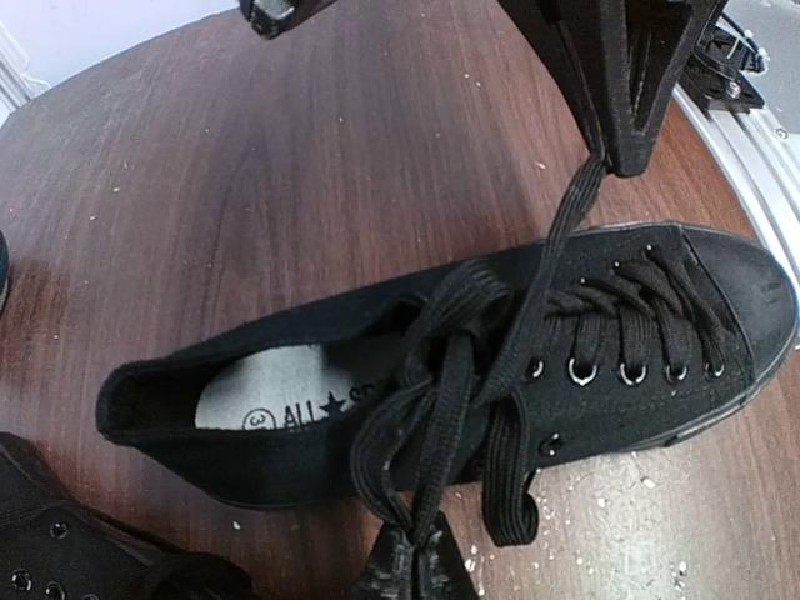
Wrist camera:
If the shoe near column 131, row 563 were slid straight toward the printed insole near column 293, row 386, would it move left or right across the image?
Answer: right
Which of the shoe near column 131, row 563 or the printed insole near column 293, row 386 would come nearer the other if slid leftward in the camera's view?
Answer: the printed insole
